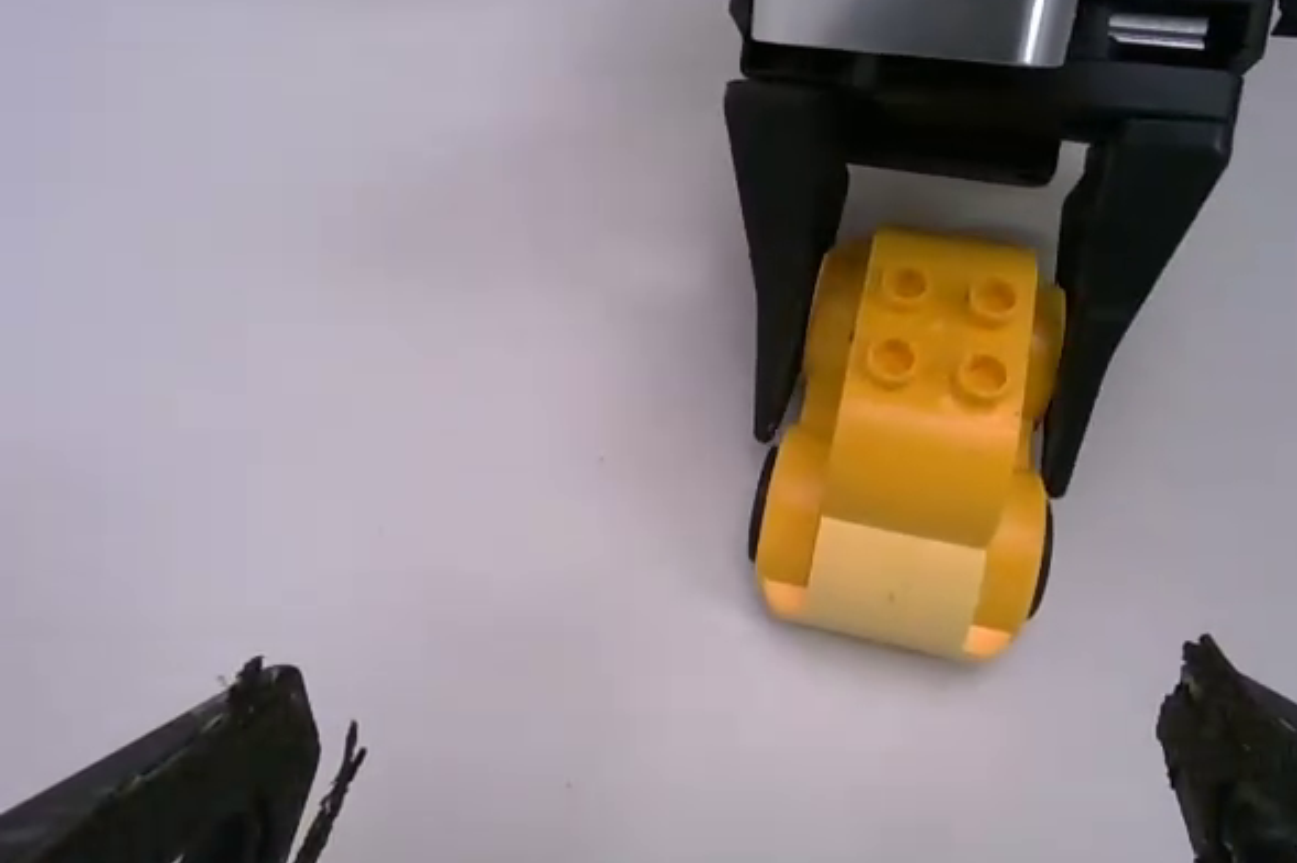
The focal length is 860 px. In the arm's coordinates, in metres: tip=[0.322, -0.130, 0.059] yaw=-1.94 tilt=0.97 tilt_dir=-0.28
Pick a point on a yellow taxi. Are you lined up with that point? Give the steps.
Yellow taxi: pixel (914, 437)
Going straight down, the gripper lands at: (784, 788)
Offset right in the image ≈ 0.030 m
Offset up in the image ≈ 0.056 m
Image right, in the arm's axes = (cos(yaw), sin(yaw)) = (cos(-1.94), sin(-1.94)) = (-0.361, -0.933)
Image up, in the arm's axes = (-sin(yaw), cos(yaw)) = (0.933, -0.361)
Move = offset right × image right + offset up × image up = 0.030 × (-0.361, -0.933) + 0.056 × (0.933, -0.361) = (0.041, -0.048) m
New position = tip + move = (0.322, -0.130) + (0.041, -0.048) = (0.363, -0.178) m
Length of the move = √(0.041² + (-0.048)²) = 0.063 m
Lined up (within 0.02 m)? 0.063 ≥ 0.02, so no
